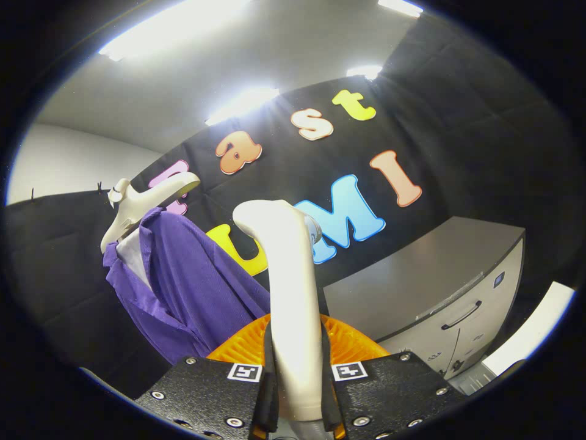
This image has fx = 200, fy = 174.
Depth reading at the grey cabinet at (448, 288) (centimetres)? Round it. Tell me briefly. Roughly 29 cm.
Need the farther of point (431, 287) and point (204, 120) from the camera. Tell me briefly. Point (204, 120) is deeper.
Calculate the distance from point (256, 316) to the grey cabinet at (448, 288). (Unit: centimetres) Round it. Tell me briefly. Roughly 39 cm.
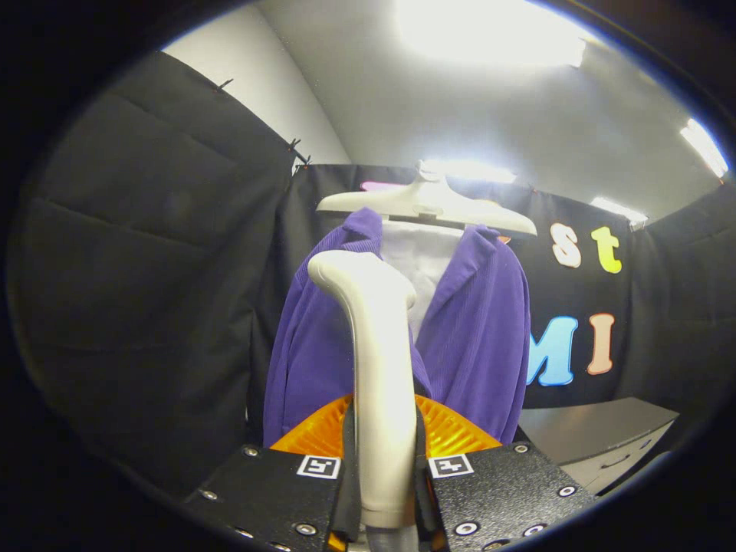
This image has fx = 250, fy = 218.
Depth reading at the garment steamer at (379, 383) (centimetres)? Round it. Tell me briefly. Roughly 11 cm.
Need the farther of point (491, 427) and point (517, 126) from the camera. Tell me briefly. Point (517, 126) is deeper.
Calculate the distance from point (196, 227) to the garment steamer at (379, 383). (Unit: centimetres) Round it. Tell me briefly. Roughly 77 cm.
